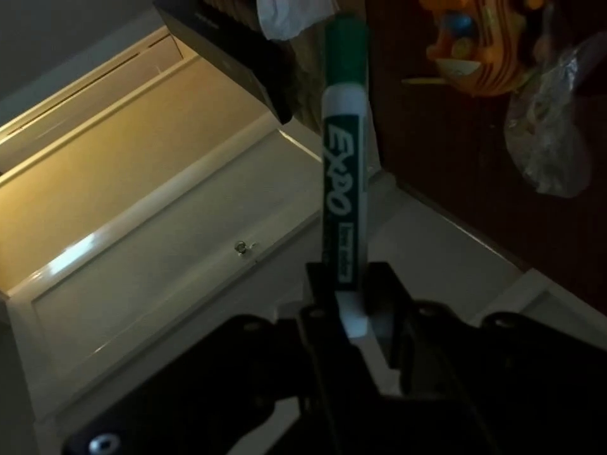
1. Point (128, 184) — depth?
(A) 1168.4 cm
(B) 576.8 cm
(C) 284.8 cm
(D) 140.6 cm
C
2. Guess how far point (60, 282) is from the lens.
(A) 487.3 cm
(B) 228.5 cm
B
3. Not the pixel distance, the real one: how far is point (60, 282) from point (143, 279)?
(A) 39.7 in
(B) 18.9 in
B
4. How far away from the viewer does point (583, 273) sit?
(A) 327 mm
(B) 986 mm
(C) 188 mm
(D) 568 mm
D
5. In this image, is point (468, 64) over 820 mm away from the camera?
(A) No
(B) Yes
A
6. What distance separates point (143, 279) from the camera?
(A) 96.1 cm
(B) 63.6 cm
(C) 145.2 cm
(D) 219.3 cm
D
